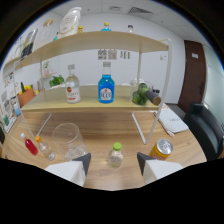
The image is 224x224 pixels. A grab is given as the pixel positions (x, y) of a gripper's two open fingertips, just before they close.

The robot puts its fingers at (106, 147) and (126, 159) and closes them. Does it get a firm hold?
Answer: No

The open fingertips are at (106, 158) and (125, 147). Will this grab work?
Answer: Yes

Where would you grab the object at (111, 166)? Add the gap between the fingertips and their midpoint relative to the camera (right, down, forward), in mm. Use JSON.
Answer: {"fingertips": [[104, 156], [128, 151]], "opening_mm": 59, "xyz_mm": [11, 98, 192]}

